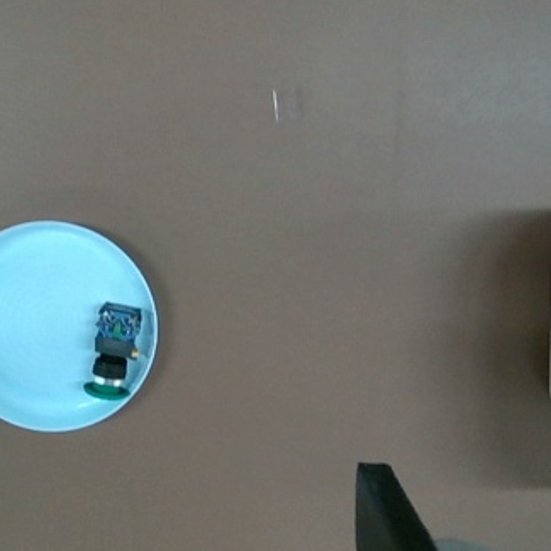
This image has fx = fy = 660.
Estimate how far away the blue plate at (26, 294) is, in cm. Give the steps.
Physical size ≈ 18.2 cm
Edge pixels: (50, 222), (50, 431)
Apparent size = 431 − 222 = 209 px
Distance from the camera = focal length × physical size ÷ apparent size = 660 × 18.2 ÷ 209 = 57.5 cm
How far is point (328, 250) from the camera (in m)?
0.57
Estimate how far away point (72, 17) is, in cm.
55.3
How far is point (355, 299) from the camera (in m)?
0.58
